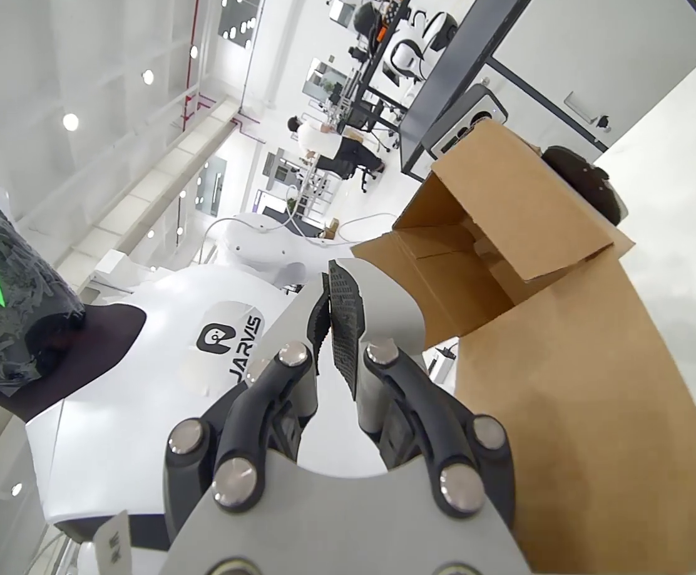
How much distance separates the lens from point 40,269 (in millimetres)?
278

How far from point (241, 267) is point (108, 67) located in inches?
225.55

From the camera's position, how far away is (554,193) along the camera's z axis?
0.114 meters

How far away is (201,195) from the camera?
628.4cm

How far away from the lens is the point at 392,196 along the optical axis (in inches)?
134.77

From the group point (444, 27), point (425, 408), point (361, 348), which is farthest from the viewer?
point (444, 27)

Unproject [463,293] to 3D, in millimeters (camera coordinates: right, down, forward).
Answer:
(69, 4, 180)

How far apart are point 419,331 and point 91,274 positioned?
5.085m

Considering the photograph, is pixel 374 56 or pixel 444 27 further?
pixel 444 27

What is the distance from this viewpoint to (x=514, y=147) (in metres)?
0.125

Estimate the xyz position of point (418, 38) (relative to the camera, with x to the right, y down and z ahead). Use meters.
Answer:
(0.465, -1.672, 1.894)

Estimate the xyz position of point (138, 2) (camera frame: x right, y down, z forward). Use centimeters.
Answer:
(-306.5, -414.3, 397.4)

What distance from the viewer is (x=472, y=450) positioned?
0.068 m

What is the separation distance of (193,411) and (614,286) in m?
0.285

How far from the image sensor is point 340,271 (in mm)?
118

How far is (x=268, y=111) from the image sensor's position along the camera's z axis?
20.945 feet

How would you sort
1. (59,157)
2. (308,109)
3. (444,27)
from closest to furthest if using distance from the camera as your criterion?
1. (444,27)
2. (59,157)
3. (308,109)

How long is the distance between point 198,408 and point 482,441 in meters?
0.246

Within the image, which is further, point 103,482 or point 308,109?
point 308,109

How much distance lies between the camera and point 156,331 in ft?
0.940

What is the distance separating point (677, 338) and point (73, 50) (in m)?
5.843

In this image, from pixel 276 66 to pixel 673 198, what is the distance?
7.091 meters
